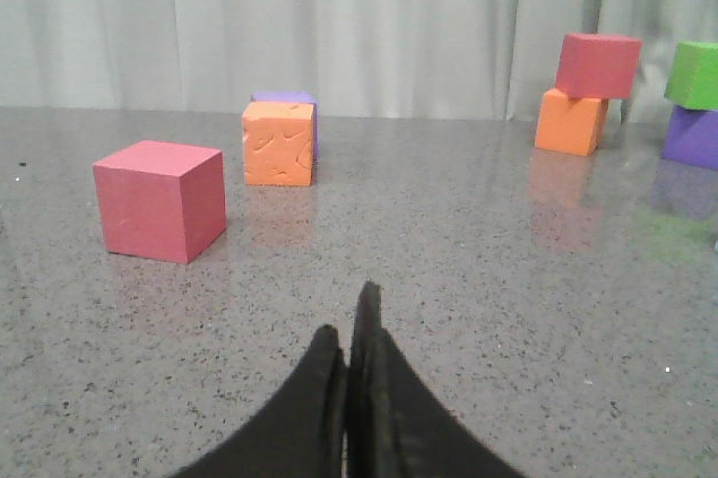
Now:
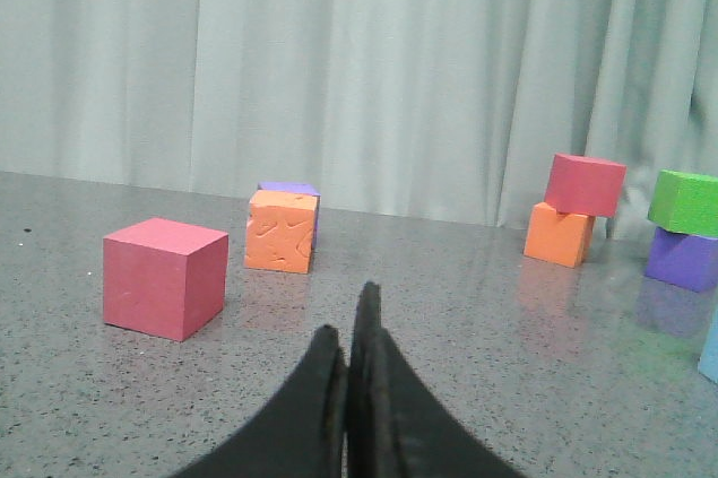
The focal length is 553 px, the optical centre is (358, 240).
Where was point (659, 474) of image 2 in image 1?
[673, 355]
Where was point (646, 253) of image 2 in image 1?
[663, 134]
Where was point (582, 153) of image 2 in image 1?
[595, 30]
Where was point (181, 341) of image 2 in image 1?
[186, 264]
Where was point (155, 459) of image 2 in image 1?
[168, 378]
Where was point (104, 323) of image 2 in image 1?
[107, 252]
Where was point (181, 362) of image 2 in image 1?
[188, 283]
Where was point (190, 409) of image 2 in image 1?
[200, 329]
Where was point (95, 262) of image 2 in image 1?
[94, 191]
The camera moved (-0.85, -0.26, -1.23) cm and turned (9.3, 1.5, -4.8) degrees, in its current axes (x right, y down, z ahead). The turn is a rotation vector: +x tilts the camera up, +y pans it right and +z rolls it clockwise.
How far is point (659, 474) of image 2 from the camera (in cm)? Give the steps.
Match in image 1: (673, 355)
Lens distortion: small
With the camera's turn undone = (673, 355) rotated by (-9.3, -1.5, 4.8) degrees = (655, 477)
Disparity in x = 655 - 659 = -4 px, too small to triangulate
Estimated depth: about 29.0 cm
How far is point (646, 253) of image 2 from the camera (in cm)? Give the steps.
Match in image 1: (663, 134)
Lens distortion: small
With the camera's turn undone = (663, 134) rotated by (-9.3, -1.5, 4.8) degrees = (644, 250)
Disparity in y = 250 - 253 = -3 px, too small to triangulate
Estimated depth: about 74.9 cm
